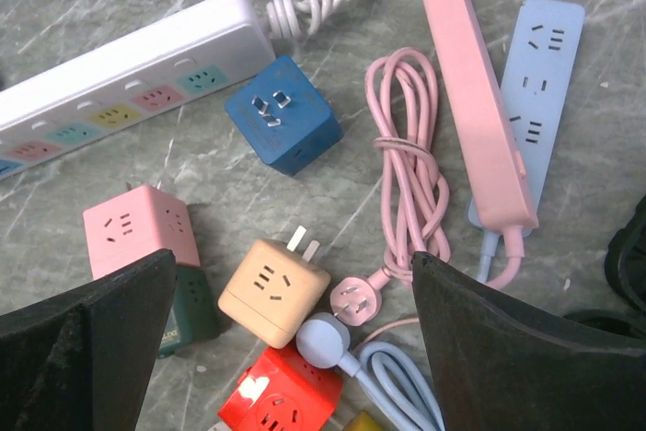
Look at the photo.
Operator: Suppose a fan blew on the dark green cube adapter at (x=192, y=327) from the side that faces the centre of the picture. Which way would it get pushed, left or right?
Robot: left
Operator: In a top-to-bottom list of what's in the photo, would the blue cube plug at (x=279, y=112) be placed after the dark green cube adapter at (x=192, y=327)?
Robot: no
Operator: Looking at a transparency of this image from its reverse side, is the dark green cube adapter at (x=192, y=327) to the left or right?
Robot: right
Operator: For a loop over y counting down from height-1 in top-left-origin pixel coordinates, which is reached first, the blue cube plug at (x=279, y=112) or the dark green cube adapter at (x=192, y=327)?
Robot: the dark green cube adapter
